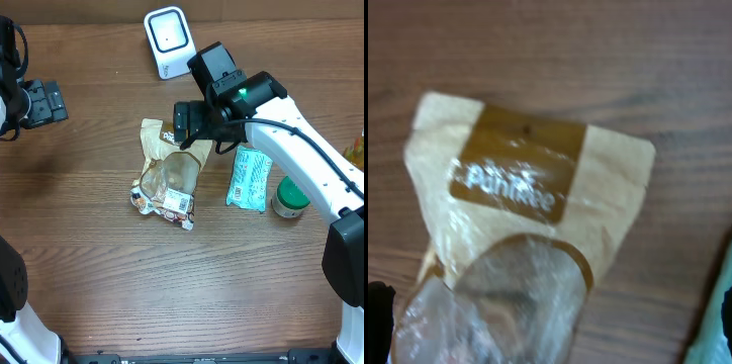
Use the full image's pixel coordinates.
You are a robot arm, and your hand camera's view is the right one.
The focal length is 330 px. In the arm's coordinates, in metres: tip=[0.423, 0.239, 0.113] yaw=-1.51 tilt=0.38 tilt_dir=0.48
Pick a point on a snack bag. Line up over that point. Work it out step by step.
Snack bag: pixel (534, 187)
Spot straight below the gripper: (595, 224)
Offset right in the picture ≈ -0.035 m
Offset up in the picture ≈ 0.022 m
Picture right, in the arm's axes = (cos(yaw), sin(yaw)) = (cos(-1.51), sin(-1.51)) = (0.061, -0.998)
Picture up, in the arm's axes = (-sin(yaw), cos(yaw)) = (0.998, 0.061)
Move = offset right × picture right + offset up × picture up = -0.035 × (0.061, -0.998) + 0.022 × (0.998, 0.061) = (0.020, 0.036) m
Goal = tip + move = (0.423, 0.239) + (0.020, 0.036) = (0.443, 0.275) m
Distance to move = √(0.020² + 0.036²) = 0.041 m
Lined up before the move (within 0.02 m)? 0.041 ≥ 0.02, so no
